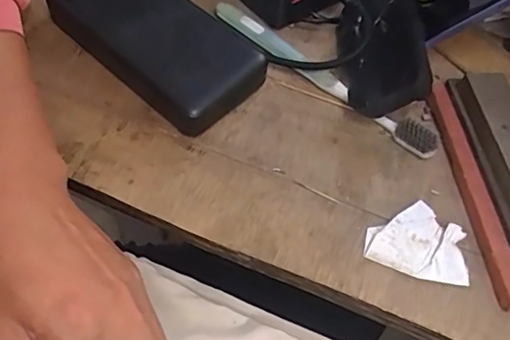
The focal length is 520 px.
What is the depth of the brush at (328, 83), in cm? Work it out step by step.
Opposite edges: (217, 5), (436, 151)
Real size parallel to the image plane ~ 17.9 cm
Size in pixels = sqrt((436 - 217)**2 + (151 - 5)**2) = 263 px
Depth = focal length * real size / size in pixels = 520 * 17.9 / 263 = 35.4 cm
